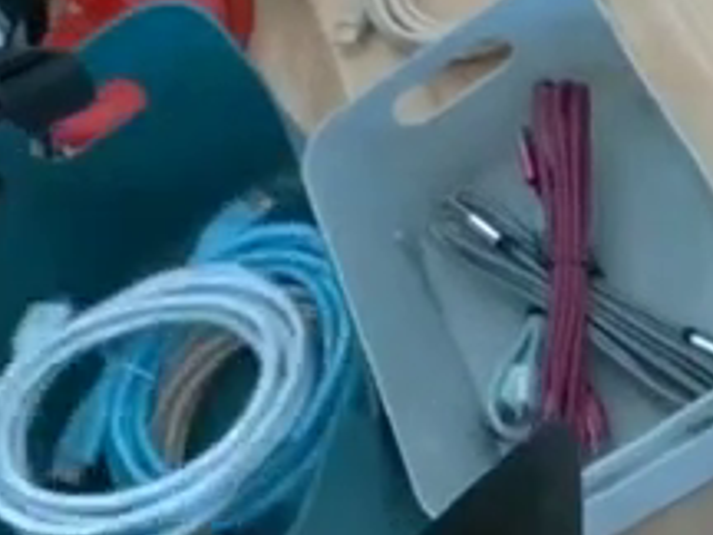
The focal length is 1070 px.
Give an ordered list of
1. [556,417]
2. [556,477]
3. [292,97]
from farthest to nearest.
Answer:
[292,97], [556,417], [556,477]

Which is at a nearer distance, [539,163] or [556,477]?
[556,477]

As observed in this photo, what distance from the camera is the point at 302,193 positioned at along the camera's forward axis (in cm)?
49.7

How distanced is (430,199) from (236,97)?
96 mm

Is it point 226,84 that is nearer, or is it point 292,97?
point 226,84

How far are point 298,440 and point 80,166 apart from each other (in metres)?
0.180

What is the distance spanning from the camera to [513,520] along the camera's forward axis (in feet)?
0.259

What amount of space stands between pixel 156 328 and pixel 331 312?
0.326ft

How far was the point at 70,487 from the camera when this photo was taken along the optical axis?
1.597ft

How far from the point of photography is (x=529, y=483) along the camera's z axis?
8.6 centimetres

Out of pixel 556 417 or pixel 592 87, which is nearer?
pixel 556 417

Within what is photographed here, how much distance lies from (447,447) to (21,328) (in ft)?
0.711

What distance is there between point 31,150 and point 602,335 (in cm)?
27.0

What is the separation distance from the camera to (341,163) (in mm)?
457

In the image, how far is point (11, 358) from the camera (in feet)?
1.721

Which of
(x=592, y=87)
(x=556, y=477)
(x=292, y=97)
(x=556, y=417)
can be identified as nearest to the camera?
(x=556, y=477)

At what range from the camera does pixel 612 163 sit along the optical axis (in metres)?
0.451

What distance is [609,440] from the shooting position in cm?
39.8

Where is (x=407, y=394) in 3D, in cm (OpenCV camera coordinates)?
(2.0, 4.7, 39.9)

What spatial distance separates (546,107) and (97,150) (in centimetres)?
20.7

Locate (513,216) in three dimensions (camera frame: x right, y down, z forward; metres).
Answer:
(0.069, -0.022, 0.460)

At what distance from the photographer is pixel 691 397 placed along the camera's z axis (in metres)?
0.375

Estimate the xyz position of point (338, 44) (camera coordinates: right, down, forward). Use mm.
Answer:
(-7, -121, 597)
